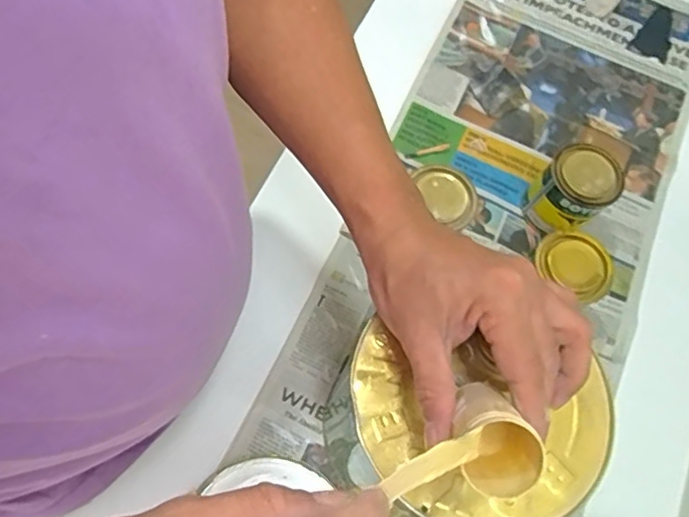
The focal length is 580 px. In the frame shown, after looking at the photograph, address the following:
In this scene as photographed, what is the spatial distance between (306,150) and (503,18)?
49.1 cm

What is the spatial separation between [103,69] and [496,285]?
8.64 inches

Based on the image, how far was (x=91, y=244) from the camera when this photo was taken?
240 mm

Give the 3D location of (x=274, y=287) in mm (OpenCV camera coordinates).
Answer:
(-72, 29, 590)

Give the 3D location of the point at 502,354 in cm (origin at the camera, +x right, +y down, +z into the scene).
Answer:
(8.3, 5.1, 31.7)

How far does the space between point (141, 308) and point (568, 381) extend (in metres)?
0.242

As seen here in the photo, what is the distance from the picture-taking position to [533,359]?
1.041 ft

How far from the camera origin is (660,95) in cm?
74.0

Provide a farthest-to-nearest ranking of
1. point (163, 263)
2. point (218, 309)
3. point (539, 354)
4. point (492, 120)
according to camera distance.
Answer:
point (492, 120) > point (218, 309) > point (539, 354) > point (163, 263)

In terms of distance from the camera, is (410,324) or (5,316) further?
(410,324)

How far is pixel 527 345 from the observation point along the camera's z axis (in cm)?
31.6

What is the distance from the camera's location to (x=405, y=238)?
1.137 ft

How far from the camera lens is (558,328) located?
34.3cm

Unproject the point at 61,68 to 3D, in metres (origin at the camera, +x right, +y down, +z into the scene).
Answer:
(-0.098, -0.066, 0.194)

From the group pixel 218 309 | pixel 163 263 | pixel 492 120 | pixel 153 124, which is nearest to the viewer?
pixel 153 124

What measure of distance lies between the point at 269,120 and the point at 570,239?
32.0 cm

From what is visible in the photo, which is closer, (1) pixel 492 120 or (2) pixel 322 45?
(2) pixel 322 45

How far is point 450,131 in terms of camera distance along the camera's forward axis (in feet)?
2.250

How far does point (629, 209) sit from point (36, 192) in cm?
63.4

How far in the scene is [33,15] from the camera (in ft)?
0.582

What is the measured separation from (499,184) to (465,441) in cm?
44.2

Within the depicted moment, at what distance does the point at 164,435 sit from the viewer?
504 mm

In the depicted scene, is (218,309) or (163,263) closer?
(163,263)
